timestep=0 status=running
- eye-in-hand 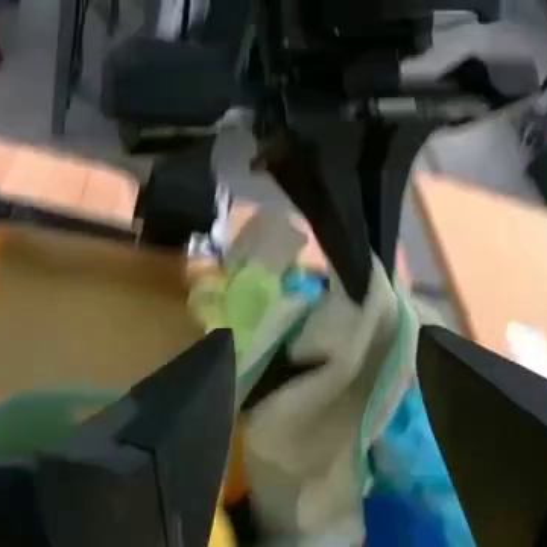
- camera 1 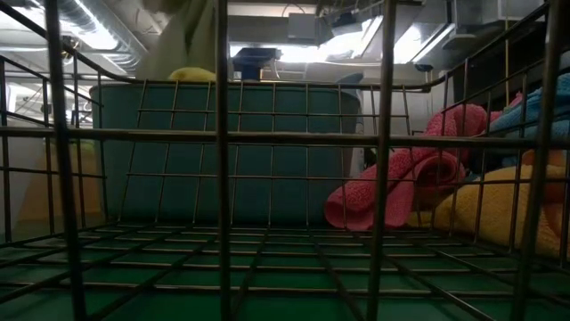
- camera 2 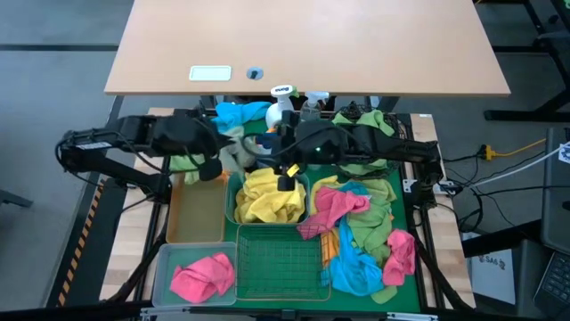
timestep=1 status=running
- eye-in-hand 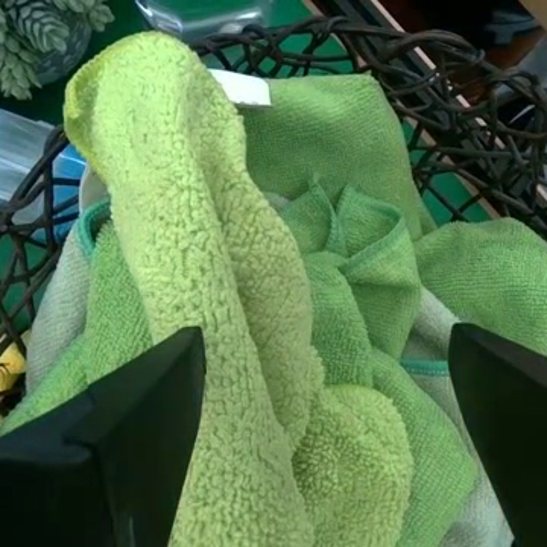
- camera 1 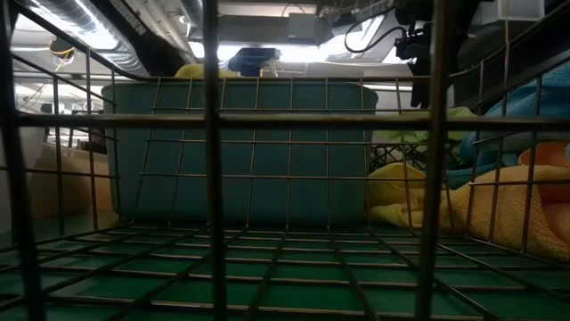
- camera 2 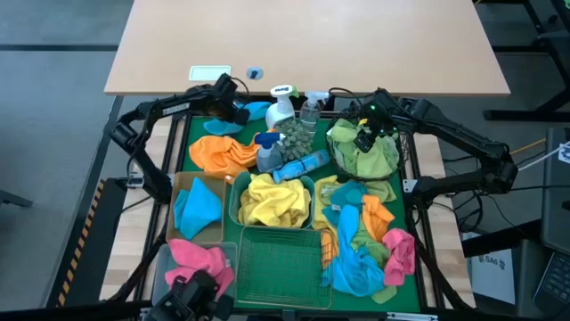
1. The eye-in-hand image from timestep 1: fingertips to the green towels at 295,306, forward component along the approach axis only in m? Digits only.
0.036
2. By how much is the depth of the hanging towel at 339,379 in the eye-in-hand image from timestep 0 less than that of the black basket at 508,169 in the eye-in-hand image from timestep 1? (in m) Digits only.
0.057
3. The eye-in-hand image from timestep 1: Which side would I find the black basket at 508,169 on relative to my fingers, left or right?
right
